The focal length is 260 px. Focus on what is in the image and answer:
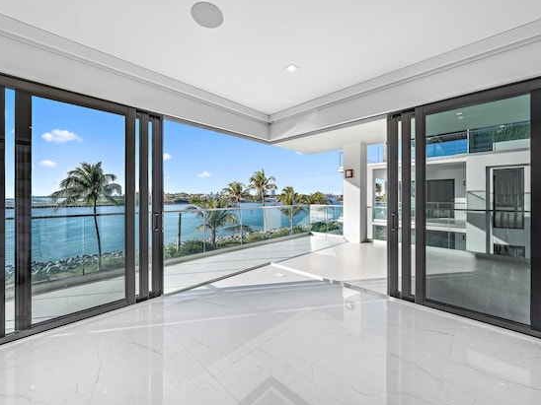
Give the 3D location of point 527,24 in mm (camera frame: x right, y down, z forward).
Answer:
(2168, -1508, 2172)

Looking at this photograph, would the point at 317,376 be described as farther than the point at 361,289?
No

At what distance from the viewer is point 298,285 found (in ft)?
12.8

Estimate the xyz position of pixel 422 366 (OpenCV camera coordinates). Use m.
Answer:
(1.15, 1.25, 2.00)

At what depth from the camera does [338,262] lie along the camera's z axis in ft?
16.4

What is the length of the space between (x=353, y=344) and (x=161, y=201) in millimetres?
2702

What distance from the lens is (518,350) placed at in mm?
2188

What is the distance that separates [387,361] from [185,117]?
3.46m

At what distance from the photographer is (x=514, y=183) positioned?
2.51 m

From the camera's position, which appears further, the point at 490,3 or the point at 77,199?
the point at 77,199

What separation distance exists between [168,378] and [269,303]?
4.96 feet

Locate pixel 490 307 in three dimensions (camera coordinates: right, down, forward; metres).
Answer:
(2.24, 1.08, 2.67)

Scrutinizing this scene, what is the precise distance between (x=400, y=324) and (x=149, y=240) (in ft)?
9.81

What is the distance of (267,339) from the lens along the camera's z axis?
2.40m

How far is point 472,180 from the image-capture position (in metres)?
2.78

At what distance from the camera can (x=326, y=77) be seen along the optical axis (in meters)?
3.17

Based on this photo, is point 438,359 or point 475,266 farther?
point 475,266

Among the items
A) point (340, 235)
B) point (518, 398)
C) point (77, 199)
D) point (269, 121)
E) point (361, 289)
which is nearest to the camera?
point (518, 398)

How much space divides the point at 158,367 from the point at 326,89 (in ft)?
11.7

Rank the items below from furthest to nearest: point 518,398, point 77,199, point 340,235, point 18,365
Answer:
1. point 340,235
2. point 77,199
3. point 18,365
4. point 518,398

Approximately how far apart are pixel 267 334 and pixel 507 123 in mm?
3107

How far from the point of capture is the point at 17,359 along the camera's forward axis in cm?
210

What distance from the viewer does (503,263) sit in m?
2.61
